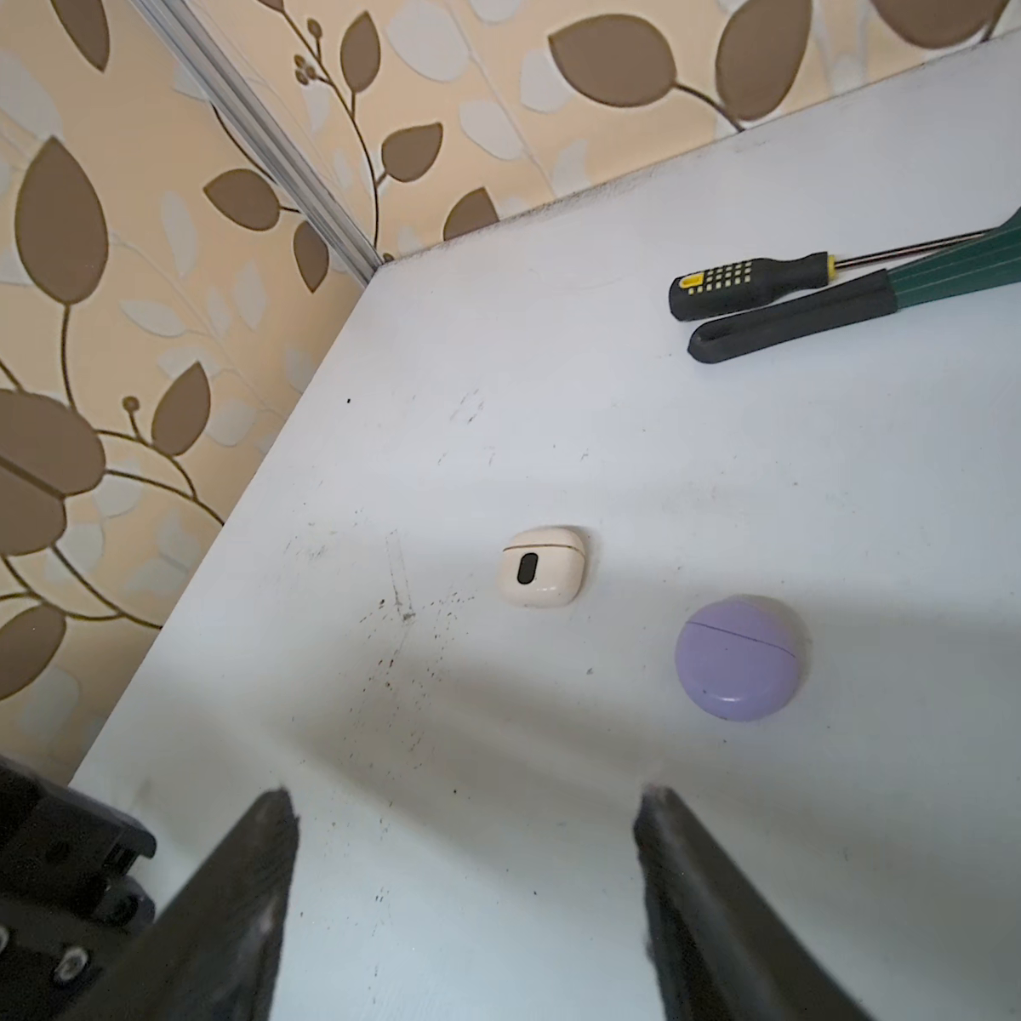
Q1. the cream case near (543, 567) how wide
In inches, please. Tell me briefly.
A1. For the cream case near (543, 567), the width is 2.0 in.

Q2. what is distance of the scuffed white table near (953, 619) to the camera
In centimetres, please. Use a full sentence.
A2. The scuffed white table near (953, 619) is at a depth of 22.7 cm.

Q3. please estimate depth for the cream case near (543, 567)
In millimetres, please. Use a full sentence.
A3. From where the picture was taken, the cream case near (543, 567) is about 327 mm away.

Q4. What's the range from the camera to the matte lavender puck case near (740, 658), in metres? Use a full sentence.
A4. From where the picture was taken, the matte lavender puck case near (740, 658) is about 0.246 m away.

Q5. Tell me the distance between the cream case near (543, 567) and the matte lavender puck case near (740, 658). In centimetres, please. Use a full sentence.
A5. The real-world distance between the cream case near (543, 567) and the matte lavender puck case near (740, 658) is approximately 11.3 cm.

